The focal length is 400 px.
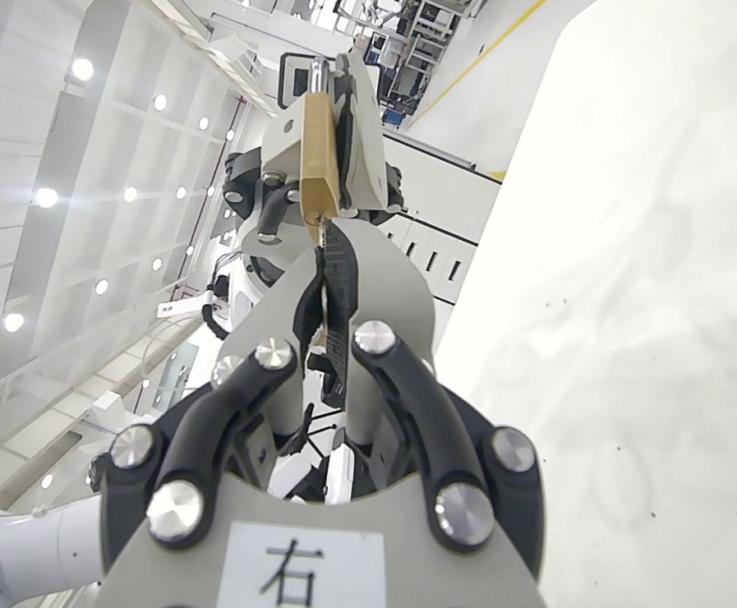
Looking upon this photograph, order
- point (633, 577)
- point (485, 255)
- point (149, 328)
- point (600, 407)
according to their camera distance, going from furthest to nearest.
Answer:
point (149, 328), point (485, 255), point (600, 407), point (633, 577)

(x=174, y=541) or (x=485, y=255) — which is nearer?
(x=174, y=541)

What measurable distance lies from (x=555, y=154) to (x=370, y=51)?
20.152ft

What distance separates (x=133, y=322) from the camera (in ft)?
17.28

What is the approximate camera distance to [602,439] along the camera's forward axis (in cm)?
28.3

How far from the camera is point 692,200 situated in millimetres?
262

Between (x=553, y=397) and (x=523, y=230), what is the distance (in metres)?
0.20

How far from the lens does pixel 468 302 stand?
0.55 meters

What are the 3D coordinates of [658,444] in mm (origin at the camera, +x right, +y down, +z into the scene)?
(161, 77, 243)

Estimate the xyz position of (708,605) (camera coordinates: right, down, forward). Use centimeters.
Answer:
(15.0, 13.3, 19.1)

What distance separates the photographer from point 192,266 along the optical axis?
19.974 ft

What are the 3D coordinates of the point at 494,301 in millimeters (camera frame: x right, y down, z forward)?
(149, -5, 481)

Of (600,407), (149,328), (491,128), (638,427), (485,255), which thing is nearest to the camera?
(638,427)

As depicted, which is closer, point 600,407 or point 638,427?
point 638,427

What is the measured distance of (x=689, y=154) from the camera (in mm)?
271

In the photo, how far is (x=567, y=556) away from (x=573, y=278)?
205 millimetres

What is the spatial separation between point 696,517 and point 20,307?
4614mm

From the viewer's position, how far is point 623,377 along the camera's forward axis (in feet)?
0.92

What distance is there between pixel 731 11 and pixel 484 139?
301.9 centimetres

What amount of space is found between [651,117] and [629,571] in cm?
31.1

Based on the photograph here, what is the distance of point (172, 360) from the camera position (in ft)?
19.51

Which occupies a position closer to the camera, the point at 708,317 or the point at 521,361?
the point at 708,317

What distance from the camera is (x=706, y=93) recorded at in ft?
0.87
